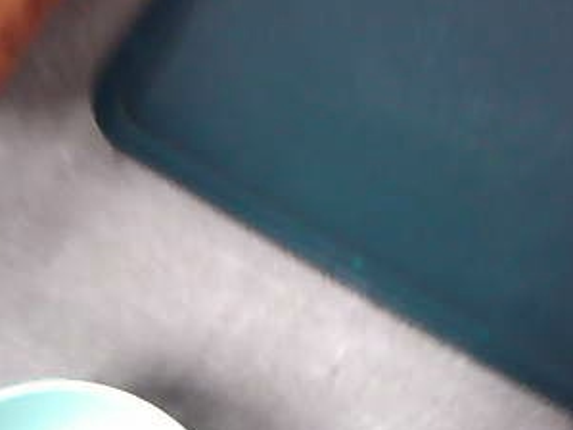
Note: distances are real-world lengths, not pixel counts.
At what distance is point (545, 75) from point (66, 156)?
7.19 inches

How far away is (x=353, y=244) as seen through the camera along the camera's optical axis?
0.314 metres

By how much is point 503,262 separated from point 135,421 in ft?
0.450

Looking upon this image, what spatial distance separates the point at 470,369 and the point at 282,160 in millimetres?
102

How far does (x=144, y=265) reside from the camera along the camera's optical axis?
32.0 cm

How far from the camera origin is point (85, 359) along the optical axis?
30.8 centimetres

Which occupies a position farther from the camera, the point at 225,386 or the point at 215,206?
the point at 215,206

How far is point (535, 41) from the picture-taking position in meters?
0.338

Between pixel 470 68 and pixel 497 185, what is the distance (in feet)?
0.157

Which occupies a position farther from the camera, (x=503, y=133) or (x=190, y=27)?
(x=190, y=27)

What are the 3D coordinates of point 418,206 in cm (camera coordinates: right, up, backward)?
(4.7, 0.3, -31.7)

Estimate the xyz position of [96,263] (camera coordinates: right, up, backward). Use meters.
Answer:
(-0.072, -0.018, -0.322)

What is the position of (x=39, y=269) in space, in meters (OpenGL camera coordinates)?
(-0.094, -0.021, -0.323)

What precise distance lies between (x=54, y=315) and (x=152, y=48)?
0.115 metres

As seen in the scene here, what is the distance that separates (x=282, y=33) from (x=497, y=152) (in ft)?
0.311

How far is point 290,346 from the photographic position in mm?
304

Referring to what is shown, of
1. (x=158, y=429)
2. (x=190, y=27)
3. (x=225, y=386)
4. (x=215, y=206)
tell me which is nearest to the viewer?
(x=158, y=429)

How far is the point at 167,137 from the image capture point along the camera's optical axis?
336 millimetres

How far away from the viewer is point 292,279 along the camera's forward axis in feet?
1.029

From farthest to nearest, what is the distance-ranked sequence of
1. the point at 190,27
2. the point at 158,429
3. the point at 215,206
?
the point at 190,27, the point at 215,206, the point at 158,429

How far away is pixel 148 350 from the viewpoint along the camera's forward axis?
0.308 meters

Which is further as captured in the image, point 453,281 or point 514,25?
point 514,25

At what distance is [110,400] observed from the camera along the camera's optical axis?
251 millimetres
